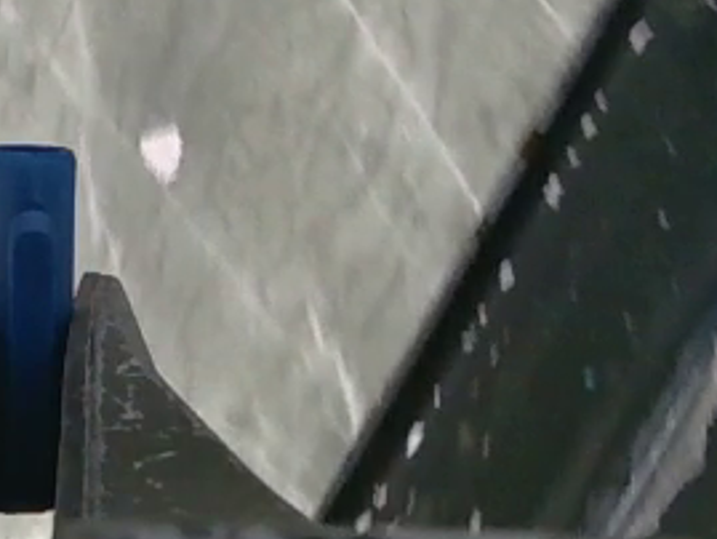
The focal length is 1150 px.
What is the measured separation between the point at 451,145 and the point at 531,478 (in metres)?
0.083

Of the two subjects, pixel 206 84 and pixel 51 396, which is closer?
pixel 51 396

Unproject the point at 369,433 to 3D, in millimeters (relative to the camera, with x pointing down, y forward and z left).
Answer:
(35, 261, -1)

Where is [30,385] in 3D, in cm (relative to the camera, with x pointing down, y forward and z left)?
(1.0, 9.7, 2.8)

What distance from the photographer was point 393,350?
0.257 meters

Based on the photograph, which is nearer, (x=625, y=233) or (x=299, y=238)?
(x=299, y=238)

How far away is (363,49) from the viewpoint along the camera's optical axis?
232 millimetres

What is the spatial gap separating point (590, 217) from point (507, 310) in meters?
0.028

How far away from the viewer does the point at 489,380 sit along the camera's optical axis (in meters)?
0.270

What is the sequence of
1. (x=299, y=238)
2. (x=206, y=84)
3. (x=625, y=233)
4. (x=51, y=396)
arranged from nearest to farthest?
(x=51, y=396)
(x=206, y=84)
(x=299, y=238)
(x=625, y=233)

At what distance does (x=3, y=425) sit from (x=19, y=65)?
0.123m

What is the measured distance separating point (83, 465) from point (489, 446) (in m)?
0.200

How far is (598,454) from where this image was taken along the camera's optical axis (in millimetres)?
292

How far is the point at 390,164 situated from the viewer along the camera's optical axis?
0.243 metres

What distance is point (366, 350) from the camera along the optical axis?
25.3 cm

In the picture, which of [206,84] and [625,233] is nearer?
[206,84]

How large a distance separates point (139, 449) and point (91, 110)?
132mm

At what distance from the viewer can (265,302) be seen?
0.238 metres

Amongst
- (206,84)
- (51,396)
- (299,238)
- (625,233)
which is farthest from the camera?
(625,233)

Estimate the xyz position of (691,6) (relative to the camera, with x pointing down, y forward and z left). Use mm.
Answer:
(-58, 269, -70)

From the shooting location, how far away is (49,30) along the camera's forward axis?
0.650ft

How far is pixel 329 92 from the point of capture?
231mm

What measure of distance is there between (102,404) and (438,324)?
6.73 inches
